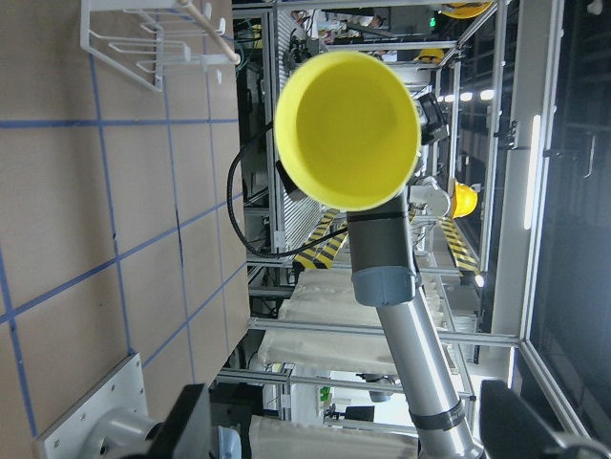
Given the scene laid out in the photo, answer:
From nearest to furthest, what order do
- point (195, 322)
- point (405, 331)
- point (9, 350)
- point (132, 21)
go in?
point (405, 331) < point (9, 350) < point (132, 21) < point (195, 322)

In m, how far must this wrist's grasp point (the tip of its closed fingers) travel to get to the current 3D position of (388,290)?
0.33

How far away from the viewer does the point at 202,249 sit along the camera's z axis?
3.404 feet

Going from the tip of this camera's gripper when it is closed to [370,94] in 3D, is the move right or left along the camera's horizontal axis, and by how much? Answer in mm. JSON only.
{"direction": "right", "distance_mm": 37}

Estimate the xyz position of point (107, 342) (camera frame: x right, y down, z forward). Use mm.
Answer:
(-334, 185, 736)

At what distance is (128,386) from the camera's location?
0.78 meters

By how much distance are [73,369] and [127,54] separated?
19.78 inches

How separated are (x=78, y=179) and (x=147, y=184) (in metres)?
0.17

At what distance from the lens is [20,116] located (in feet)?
1.79

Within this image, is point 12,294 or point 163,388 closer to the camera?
point 12,294

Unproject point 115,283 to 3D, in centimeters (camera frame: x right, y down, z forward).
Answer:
(-32.4, 8.7, 74.2)

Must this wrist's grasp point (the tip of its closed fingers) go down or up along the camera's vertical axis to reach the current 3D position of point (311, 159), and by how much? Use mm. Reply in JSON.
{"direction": "up", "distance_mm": 116}

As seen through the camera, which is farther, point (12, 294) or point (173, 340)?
point (173, 340)

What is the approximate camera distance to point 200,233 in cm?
102.1

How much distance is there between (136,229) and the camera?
2.586 ft

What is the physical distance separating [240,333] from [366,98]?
41.98 inches

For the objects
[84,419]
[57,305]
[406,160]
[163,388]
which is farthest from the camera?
[163,388]

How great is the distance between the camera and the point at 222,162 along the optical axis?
110.2cm

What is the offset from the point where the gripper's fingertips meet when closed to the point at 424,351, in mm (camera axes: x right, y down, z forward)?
(124, 84, 360)

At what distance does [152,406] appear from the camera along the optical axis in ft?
2.90

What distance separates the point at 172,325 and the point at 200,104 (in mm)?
480

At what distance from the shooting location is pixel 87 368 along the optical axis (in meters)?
0.69

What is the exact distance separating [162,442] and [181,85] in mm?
888

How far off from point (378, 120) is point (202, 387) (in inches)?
10.68

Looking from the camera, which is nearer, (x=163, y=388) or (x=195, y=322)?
(x=163, y=388)

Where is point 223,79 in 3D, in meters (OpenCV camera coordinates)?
(-0.205, -0.367, 1.075)

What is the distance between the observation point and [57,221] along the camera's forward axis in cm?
61.5
